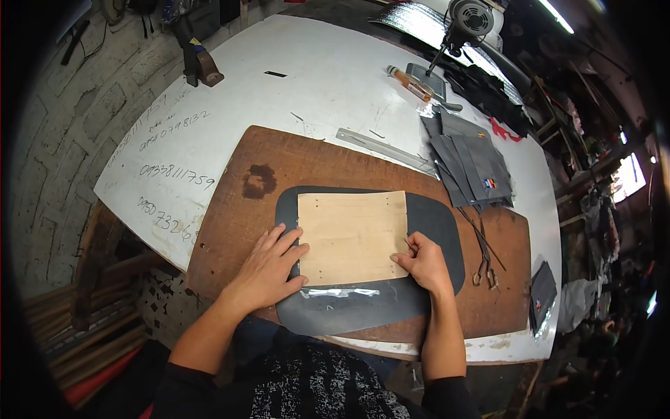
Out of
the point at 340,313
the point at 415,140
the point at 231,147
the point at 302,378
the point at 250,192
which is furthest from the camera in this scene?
the point at 415,140

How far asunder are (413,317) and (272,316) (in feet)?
0.910

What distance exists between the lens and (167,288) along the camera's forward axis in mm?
946

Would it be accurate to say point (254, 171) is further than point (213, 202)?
Yes

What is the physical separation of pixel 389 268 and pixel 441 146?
379 millimetres

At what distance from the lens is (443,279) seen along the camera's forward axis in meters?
0.335

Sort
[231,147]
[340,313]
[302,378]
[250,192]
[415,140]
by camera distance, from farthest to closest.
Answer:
[415,140]
[231,147]
[250,192]
[340,313]
[302,378]

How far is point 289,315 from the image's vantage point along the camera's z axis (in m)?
0.343

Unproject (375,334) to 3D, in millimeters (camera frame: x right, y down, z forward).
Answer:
(71, 230, 361)

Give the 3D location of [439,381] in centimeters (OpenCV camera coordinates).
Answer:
(20.1, 33.3, 29.4)

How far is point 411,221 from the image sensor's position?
18.14 inches

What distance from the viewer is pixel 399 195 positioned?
421 millimetres

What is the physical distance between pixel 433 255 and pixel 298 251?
0.235 meters

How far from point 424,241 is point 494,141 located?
667 millimetres

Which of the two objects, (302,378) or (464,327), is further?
(464,327)

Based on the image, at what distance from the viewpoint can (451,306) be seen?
1.054 ft

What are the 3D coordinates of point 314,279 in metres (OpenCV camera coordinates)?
(-0.043, 0.119, 0.378)

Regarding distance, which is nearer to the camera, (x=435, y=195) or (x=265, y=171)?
(x=265, y=171)

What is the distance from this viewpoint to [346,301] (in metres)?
0.372

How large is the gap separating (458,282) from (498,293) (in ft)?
0.545

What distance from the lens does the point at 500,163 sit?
0.553 metres

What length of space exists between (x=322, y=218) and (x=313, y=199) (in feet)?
0.134

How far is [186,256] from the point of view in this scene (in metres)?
0.355
